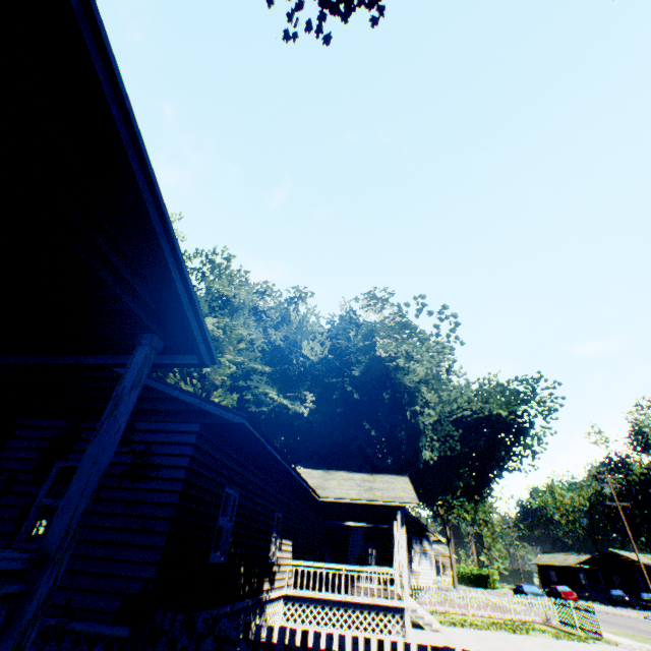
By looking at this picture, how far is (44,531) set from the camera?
1346 inches

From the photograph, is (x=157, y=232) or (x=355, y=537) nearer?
(x=157, y=232)

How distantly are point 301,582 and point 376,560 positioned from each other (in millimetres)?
9547

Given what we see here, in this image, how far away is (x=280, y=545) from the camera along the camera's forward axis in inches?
510

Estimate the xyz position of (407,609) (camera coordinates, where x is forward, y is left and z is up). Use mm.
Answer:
(12531, -3152, -10945)

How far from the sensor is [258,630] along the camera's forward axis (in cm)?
518

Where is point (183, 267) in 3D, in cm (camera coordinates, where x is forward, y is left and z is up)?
(398, 174, 72)

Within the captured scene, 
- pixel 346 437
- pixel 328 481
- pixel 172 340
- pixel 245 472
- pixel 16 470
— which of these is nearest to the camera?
pixel 172 340

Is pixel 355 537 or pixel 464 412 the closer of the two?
pixel 464 412

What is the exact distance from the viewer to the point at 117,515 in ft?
21.0

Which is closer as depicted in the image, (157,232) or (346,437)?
(157,232)

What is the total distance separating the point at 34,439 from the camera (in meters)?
7.61

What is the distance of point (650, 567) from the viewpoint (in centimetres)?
4650

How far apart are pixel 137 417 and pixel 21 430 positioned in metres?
2.93

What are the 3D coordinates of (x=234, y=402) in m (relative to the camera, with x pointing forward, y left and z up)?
(23.14, 6.47, -5.46)

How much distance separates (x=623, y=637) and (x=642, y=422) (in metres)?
68.5

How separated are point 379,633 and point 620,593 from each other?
5598 centimetres

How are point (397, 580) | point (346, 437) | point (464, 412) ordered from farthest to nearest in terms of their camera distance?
point (346, 437) > point (464, 412) > point (397, 580)

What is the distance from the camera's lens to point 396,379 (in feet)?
73.3

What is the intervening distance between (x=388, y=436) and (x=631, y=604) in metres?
46.2

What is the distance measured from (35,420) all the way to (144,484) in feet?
12.2

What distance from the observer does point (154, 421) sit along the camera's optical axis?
7.48 metres

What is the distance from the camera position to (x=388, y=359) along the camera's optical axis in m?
22.1
